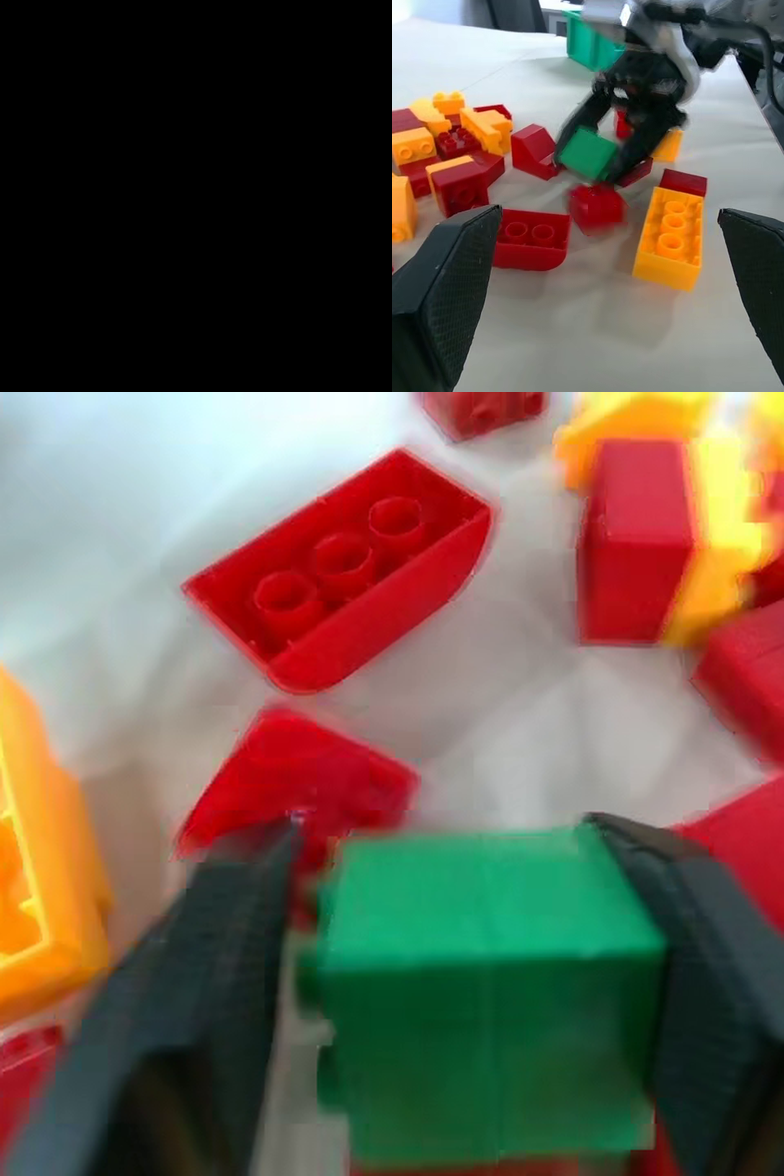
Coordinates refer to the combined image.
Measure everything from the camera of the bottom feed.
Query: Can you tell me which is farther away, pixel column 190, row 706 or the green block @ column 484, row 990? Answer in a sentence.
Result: Pixel column 190, row 706 lies farther out.
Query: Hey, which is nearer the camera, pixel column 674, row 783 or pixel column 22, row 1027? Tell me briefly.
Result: Looks like pixel column 22, row 1027.
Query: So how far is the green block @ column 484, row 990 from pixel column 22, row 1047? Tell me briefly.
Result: Close to 6.5 cm.
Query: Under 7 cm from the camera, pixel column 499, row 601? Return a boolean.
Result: False
